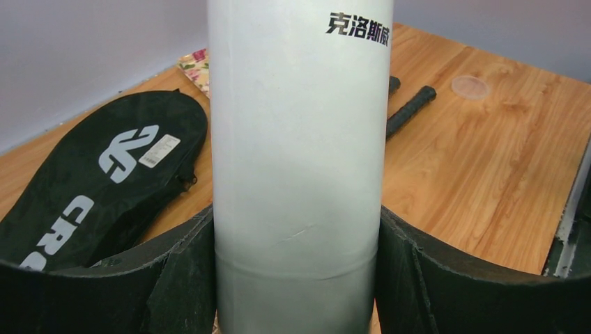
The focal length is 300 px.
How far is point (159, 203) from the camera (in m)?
0.385
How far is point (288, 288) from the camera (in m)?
0.091
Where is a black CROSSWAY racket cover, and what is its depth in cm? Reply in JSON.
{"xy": [113, 173], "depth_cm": 43.6}
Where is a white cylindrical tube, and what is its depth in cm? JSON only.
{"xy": [300, 51], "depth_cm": 7.9}
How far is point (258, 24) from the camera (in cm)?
7.8
